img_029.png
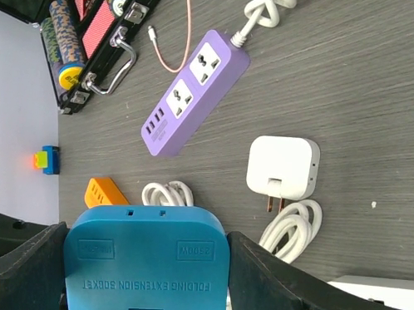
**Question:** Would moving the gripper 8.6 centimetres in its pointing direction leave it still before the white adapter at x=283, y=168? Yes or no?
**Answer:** Yes.

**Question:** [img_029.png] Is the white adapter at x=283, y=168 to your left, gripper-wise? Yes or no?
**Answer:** No.

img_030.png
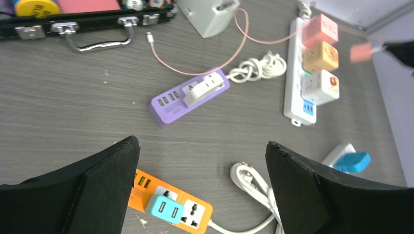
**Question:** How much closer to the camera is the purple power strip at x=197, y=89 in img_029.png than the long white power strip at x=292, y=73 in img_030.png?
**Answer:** 12.3 centimetres.

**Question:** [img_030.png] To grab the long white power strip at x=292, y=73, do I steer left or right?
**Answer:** Right.

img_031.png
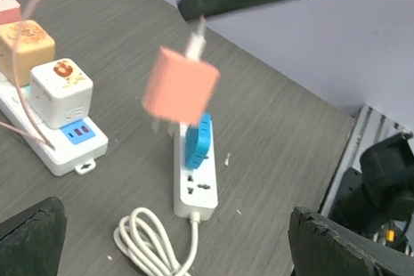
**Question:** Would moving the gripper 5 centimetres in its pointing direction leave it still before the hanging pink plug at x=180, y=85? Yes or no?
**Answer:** Yes.

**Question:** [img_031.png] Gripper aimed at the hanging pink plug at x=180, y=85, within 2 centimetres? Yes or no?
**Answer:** No.

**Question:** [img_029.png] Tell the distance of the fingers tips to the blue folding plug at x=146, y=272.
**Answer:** Around 1.6 centimetres.

